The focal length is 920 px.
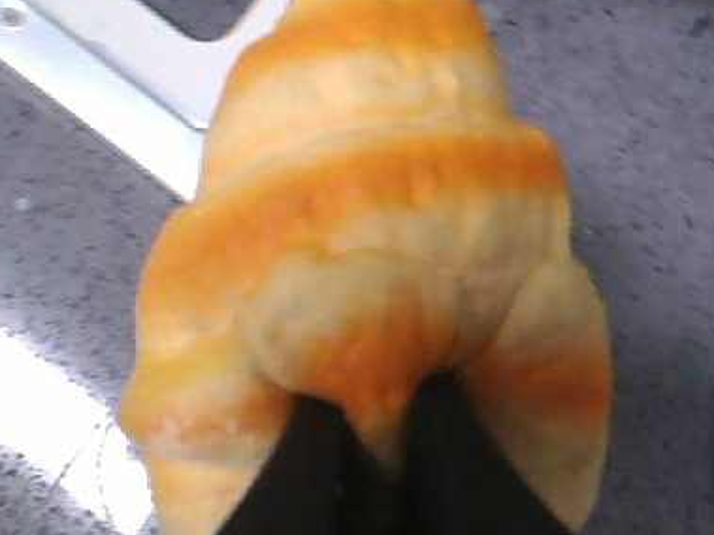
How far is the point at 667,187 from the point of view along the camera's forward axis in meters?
0.32

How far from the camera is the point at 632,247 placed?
0.32 m

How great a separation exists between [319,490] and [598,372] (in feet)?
0.17

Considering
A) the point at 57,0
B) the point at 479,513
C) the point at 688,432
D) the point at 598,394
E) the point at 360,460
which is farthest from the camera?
the point at 688,432

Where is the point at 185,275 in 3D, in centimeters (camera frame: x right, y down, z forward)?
(-2.1, 0.1, 11.7)

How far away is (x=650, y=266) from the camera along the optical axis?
321 millimetres

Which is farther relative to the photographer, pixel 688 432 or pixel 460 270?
pixel 688 432

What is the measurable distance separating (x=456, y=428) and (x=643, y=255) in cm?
24.0

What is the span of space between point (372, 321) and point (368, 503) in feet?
0.07

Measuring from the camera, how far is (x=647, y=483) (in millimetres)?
314

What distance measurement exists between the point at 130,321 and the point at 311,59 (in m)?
0.19

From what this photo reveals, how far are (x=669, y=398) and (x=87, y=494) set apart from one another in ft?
0.63

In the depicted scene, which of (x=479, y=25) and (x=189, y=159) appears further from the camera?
(x=189, y=159)

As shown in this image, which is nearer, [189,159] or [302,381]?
[302,381]

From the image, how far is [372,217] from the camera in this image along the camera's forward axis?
11.0 centimetres

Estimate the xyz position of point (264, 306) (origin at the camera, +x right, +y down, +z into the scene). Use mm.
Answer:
(-11, 4, 109)

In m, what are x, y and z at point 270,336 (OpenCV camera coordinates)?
(-0.010, 0.008, 0.107)

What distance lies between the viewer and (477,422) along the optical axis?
10.1 cm

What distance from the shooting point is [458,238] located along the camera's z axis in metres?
0.11

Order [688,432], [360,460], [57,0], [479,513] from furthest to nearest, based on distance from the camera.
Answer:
1. [688,432]
2. [57,0]
3. [360,460]
4. [479,513]

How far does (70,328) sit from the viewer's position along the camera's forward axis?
297 millimetres

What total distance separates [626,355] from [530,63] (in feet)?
0.35

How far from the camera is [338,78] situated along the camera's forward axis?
12.2cm
